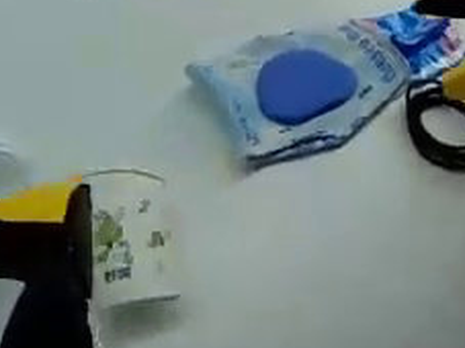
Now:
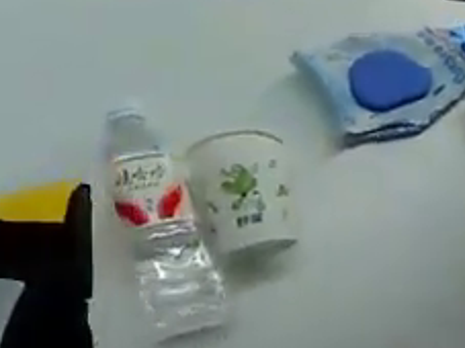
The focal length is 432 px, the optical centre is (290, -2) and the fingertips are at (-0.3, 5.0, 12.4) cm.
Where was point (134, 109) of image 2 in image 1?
[3, 142]
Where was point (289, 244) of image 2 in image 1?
[173, 298]
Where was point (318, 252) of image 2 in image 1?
[225, 293]
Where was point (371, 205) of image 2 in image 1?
[282, 237]
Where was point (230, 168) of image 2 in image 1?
[97, 213]
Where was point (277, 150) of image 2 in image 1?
[155, 189]
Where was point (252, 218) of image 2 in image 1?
[120, 272]
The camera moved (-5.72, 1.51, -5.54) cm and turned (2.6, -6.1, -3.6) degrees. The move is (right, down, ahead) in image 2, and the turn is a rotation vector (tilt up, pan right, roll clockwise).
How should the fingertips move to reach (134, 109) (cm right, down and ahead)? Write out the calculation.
Same point in image 1: (3, 142)
Lens distortion: too large to triangulate
Estimated depth ≈ 30.5 cm
Right of the camera ≈ -11.9 cm
Down from the camera ≈ 8.4 cm
Offset = (right, down, depth) - fingertips = (-11.9, 8.4, 30.5) - (-0.3, 5.0, 12.4) = (-11.6, 3.4, 18.1) cm
Is that point where the fingertips would close? no
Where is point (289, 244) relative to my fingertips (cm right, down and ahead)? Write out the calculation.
Same point in image 1: (173, 298)
Lens distortion: too large to triangulate
Estimated depth ≈ 25.7 cm
Right of the camera ≈ -0.1 cm
Down from the camera ≈ 16.6 cm
Offset = (right, down, depth) - fingertips = (-0.1, 16.6, 25.7) - (-0.3, 5.0, 12.4) = (0.2, 11.6, 13.3) cm
Is that point where the fingertips would close? no
